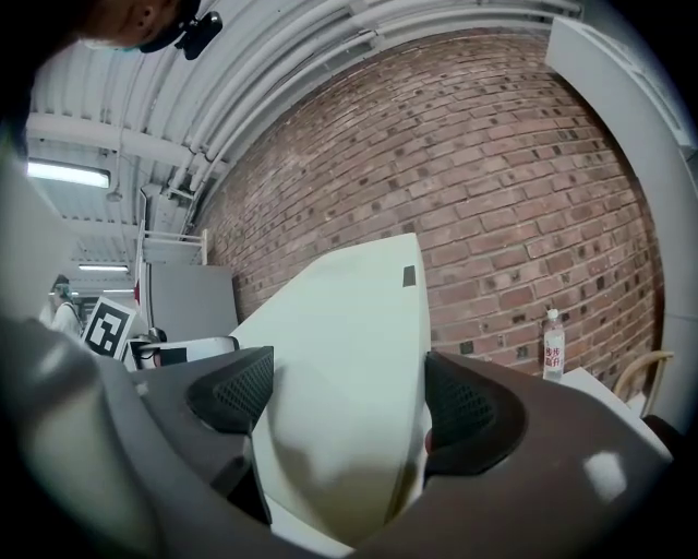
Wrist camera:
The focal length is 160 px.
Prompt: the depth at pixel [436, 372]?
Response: About 2.6 inches.

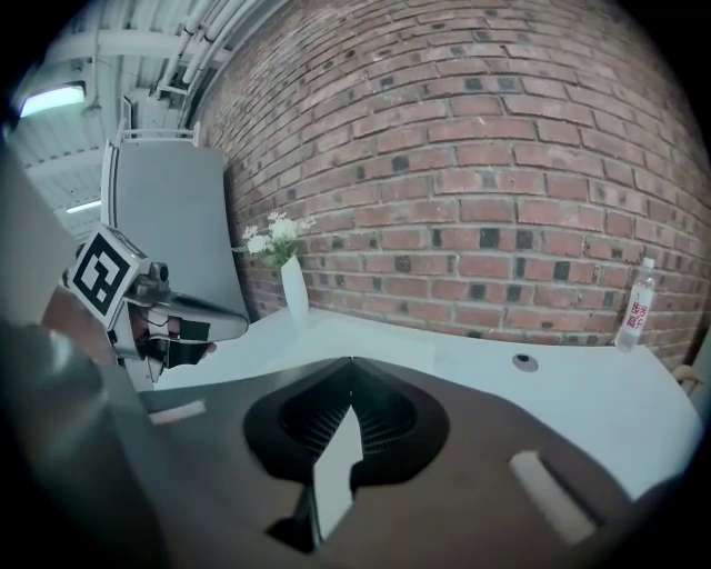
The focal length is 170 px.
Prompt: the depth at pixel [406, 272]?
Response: About 15.8 inches.

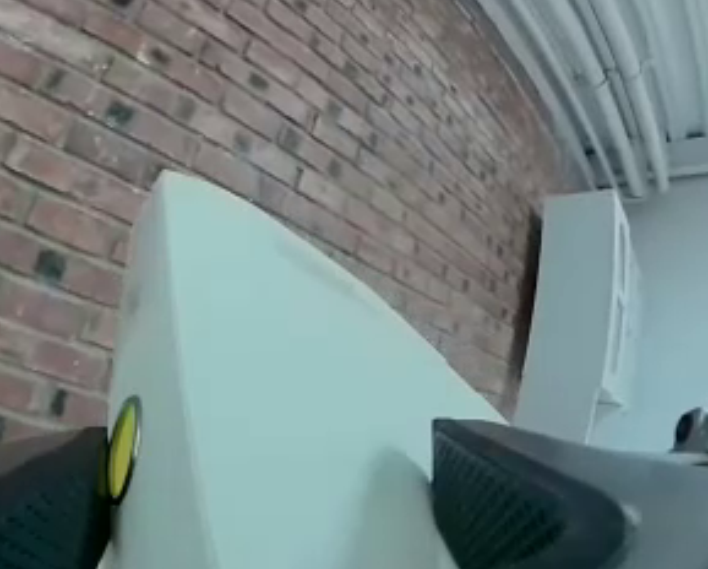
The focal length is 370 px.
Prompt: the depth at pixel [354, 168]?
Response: About 29.1 inches.

